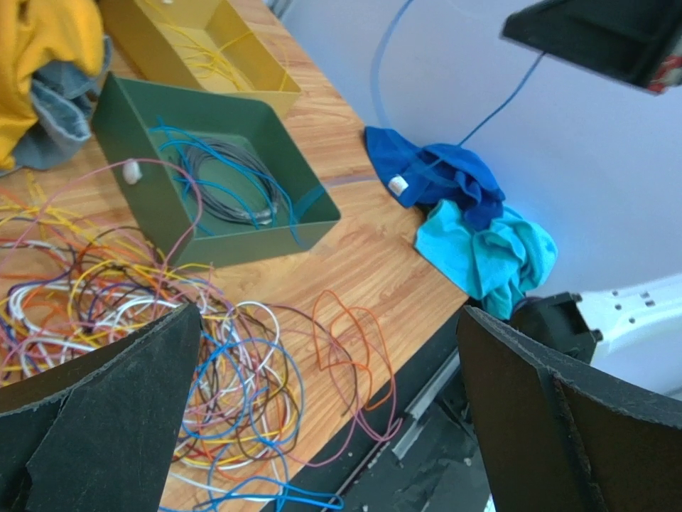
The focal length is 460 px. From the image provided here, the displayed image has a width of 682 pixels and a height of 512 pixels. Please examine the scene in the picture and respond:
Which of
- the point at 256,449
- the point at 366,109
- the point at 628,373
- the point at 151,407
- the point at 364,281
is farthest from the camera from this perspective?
the point at 366,109

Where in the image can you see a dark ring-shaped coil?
[232, 176]

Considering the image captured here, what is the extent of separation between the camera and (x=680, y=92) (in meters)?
0.65

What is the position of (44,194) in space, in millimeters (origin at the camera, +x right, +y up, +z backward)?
(-242, 50, -367)

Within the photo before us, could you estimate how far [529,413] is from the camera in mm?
96

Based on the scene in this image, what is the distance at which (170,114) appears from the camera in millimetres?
484

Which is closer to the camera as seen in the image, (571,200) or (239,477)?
(239,477)

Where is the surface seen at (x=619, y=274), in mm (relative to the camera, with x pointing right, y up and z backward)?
(446, -29, -743)

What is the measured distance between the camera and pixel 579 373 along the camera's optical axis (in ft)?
0.30

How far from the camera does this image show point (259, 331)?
0.42 metres

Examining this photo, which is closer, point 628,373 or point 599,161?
point 599,161

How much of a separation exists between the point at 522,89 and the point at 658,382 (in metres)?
0.53

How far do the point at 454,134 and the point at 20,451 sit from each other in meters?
0.84

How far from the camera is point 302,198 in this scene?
539 mm

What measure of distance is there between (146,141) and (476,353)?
0.34 m

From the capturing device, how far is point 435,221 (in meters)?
0.73

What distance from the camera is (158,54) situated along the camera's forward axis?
51.2 centimetres

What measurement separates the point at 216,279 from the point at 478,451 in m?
0.33
